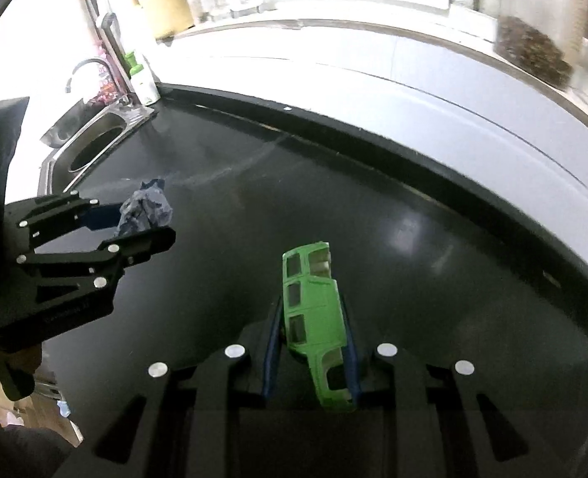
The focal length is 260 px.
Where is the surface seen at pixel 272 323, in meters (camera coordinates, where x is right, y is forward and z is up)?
(-0.009, 0.099, -0.034)

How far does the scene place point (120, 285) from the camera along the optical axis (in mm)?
266

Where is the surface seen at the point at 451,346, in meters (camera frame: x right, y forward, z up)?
(0.137, 0.179, -0.095)

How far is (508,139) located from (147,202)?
0.296 meters

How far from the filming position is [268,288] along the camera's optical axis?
238 mm

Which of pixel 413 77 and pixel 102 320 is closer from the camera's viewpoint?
pixel 413 77

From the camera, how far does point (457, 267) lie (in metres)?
0.216

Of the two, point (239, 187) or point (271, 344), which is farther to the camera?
point (239, 187)

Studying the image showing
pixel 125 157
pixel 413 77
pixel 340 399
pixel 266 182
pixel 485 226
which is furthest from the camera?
pixel 125 157

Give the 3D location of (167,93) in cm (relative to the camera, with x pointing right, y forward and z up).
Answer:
(-34.8, 54.6, 39.0)

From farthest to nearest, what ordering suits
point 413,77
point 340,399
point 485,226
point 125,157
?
point 125,157 > point 485,226 > point 413,77 > point 340,399

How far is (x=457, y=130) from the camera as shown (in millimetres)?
193

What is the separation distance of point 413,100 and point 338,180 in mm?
129

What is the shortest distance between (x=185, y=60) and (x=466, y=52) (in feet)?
1.666

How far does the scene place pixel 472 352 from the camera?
17.1cm

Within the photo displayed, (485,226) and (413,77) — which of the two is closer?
(413,77)

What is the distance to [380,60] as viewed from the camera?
195mm

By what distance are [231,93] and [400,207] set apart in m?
0.350

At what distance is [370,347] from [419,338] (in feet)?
0.470

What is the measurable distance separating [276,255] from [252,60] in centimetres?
28.5

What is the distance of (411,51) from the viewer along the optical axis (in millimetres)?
165

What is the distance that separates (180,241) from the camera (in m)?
0.285

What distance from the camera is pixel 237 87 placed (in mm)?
378
